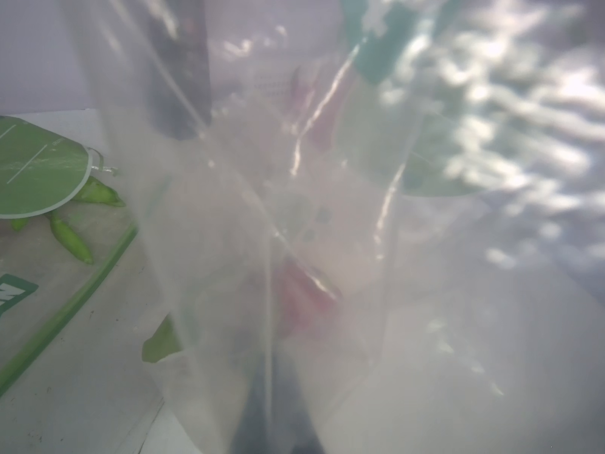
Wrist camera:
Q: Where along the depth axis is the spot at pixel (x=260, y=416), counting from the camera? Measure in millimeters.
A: 65
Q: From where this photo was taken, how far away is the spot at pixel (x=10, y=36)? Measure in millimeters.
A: 276
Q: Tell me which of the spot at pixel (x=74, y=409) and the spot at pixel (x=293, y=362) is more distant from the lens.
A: spot at pixel (x=74, y=409)
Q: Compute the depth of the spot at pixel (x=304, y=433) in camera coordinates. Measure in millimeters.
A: 62
